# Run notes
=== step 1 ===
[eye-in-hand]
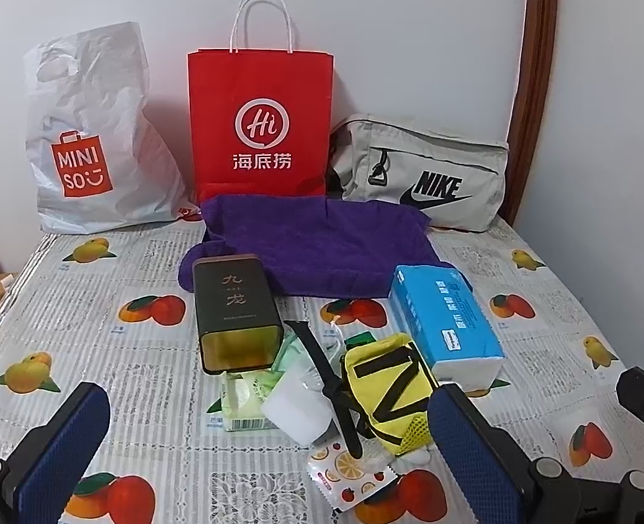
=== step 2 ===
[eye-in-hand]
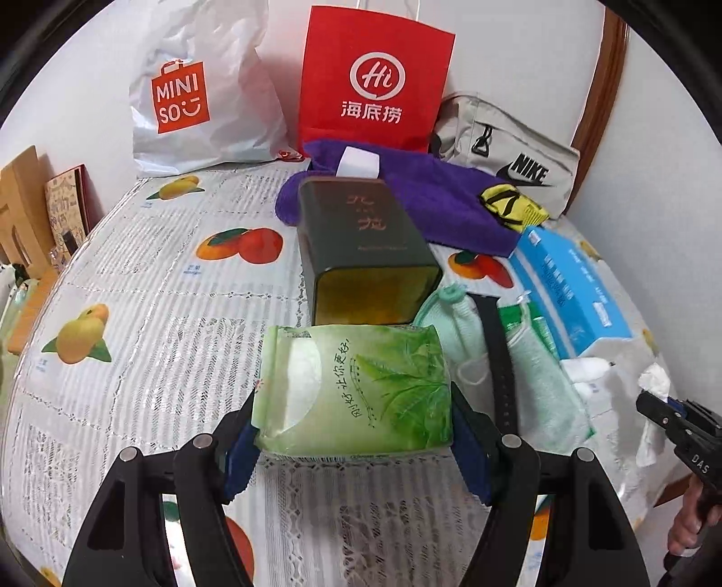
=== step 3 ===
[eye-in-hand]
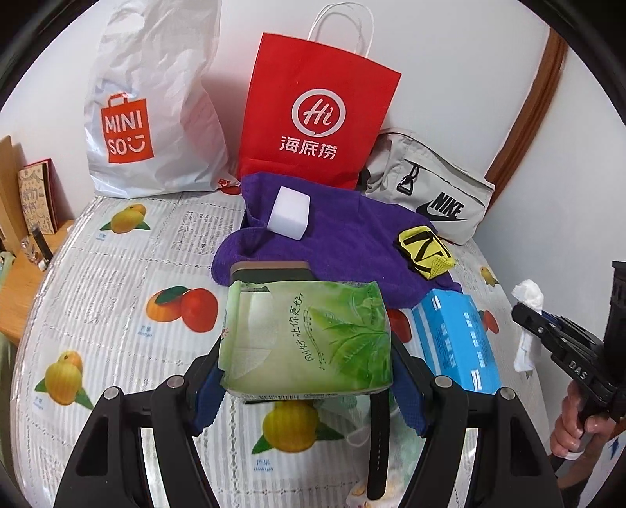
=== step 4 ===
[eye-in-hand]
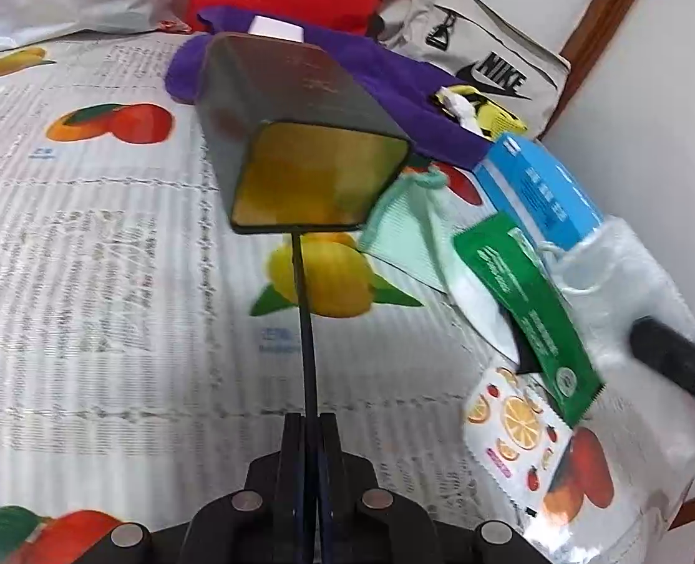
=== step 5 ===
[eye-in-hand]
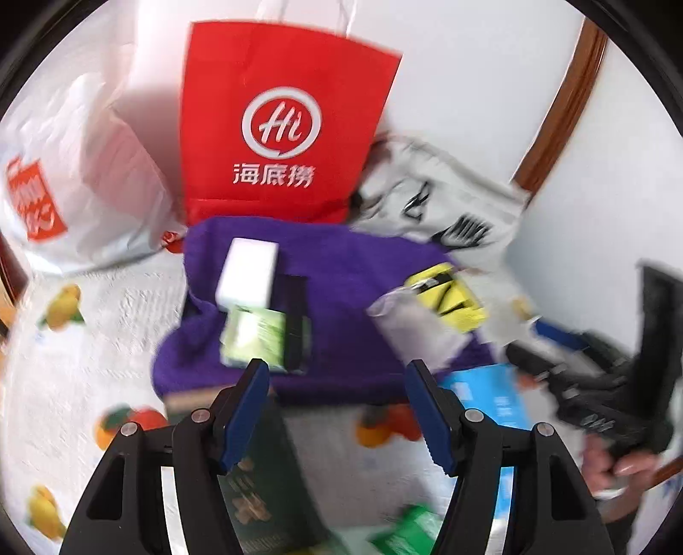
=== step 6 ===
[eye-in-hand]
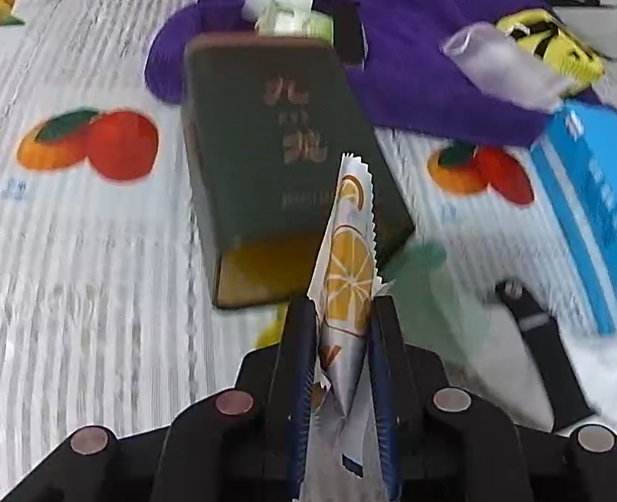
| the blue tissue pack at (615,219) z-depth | 0.24 metres |
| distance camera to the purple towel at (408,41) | 0.35 metres |
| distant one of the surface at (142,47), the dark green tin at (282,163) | the surface at (142,47) |
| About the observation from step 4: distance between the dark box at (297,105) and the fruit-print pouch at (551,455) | 0.20 metres |
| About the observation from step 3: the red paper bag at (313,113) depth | 0.32 metres |
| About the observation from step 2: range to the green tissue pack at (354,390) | 0.10 metres |
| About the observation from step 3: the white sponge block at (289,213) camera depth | 0.32 metres |
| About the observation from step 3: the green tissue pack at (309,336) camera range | 0.10 metres |
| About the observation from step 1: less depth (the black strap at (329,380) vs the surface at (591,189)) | the black strap at (329,380) |
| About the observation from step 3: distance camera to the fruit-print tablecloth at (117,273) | 0.22 metres |
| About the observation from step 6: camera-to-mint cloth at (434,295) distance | 0.19 metres |
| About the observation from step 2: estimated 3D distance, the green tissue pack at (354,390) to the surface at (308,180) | 0.18 metres |
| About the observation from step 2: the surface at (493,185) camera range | 0.40 metres |
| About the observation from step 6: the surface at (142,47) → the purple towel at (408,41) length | 0.21 metres |
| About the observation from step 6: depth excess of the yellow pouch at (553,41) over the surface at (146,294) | 0.15 metres |
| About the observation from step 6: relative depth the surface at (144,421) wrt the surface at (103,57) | -0.10 metres |
